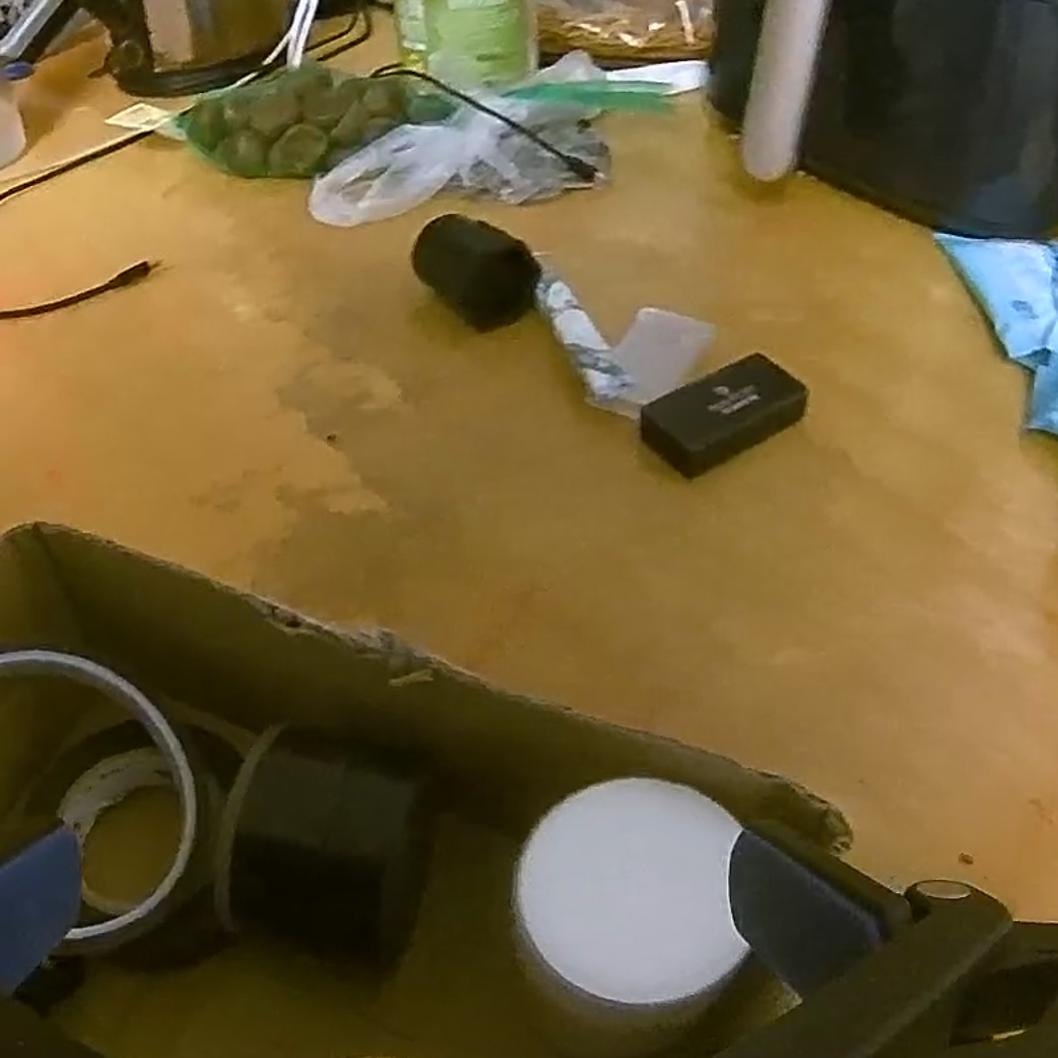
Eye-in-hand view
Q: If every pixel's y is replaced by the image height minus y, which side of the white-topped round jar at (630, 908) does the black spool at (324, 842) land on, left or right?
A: left
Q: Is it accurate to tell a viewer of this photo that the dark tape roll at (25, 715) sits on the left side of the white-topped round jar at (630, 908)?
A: yes
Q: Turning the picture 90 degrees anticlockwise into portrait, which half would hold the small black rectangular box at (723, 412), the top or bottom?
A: top
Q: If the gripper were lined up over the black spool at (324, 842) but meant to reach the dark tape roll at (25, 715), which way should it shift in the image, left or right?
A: left
